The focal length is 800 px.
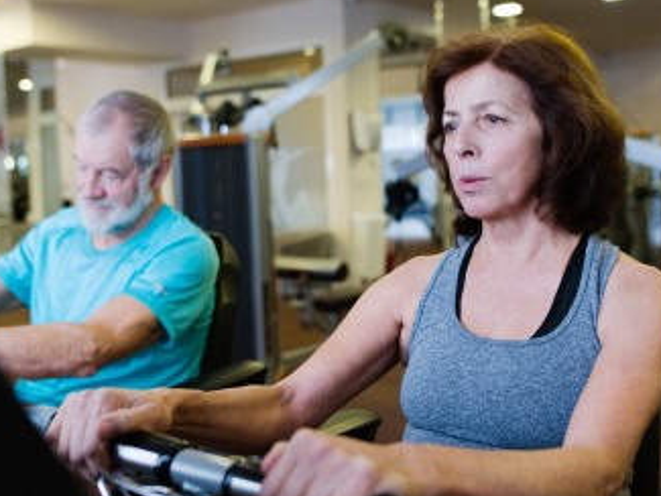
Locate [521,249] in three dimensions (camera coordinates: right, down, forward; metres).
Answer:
(0.31, 0.00, 1.28)

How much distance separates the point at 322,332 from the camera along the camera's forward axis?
5534mm

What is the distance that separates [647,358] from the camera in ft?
3.41

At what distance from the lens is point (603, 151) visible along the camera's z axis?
1276 mm

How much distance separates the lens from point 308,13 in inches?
287

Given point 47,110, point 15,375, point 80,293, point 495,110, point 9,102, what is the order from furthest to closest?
point 47,110 → point 9,102 → point 80,293 → point 15,375 → point 495,110

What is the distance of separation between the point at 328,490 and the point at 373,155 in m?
6.90

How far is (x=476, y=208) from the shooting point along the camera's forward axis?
4.17ft

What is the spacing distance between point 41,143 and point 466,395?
27.6 feet

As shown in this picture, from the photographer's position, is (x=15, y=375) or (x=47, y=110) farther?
(x=47, y=110)

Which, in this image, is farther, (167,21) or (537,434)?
(167,21)

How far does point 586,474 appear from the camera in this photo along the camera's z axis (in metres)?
0.86

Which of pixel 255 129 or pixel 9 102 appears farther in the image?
pixel 9 102

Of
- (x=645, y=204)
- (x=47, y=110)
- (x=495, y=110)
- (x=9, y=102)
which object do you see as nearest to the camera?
(x=495, y=110)

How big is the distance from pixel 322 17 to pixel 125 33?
78.3 inches

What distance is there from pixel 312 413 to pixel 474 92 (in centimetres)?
58

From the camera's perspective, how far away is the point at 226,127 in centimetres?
424

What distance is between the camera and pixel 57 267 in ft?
6.14

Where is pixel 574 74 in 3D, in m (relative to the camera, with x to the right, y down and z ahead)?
(0.39, -0.28, 1.25)

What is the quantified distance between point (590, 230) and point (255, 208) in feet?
9.06

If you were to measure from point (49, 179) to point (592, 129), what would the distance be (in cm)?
799

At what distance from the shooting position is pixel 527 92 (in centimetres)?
125

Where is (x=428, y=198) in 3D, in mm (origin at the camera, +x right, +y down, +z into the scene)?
(1394, -711, 11284)
